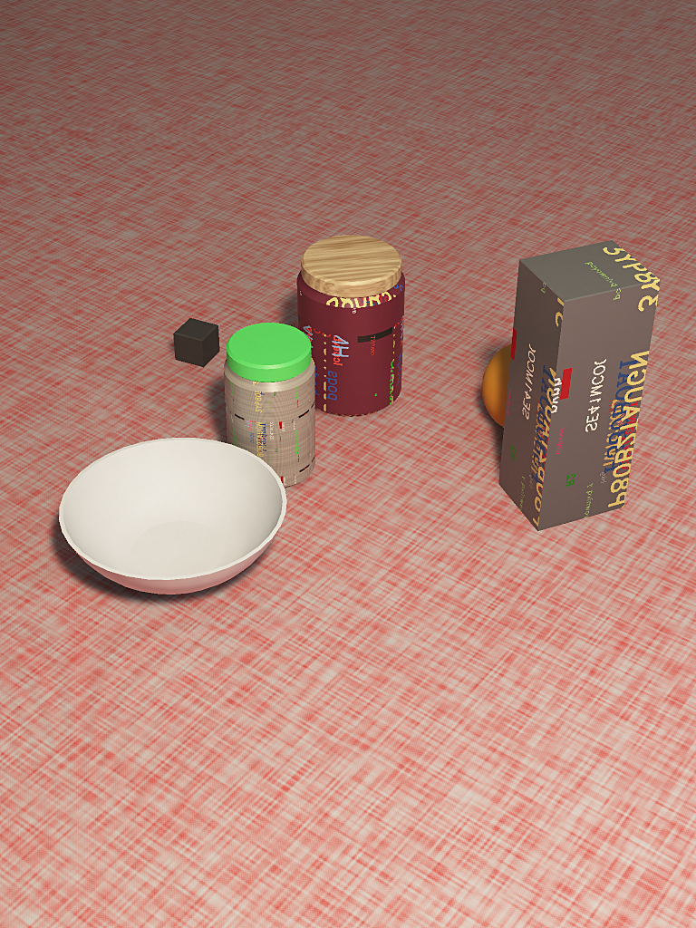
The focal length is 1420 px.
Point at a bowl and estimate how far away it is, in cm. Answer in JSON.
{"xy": [173, 514], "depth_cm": 105.6}
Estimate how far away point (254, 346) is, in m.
1.038
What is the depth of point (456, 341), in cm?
126.1
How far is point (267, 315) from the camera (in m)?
1.293
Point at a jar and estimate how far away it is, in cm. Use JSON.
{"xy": [352, 322], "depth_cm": 110.5}
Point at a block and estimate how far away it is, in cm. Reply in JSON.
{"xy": [197, 342], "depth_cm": 121.0}
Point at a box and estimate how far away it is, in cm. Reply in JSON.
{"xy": [575, 381], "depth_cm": 97.8}
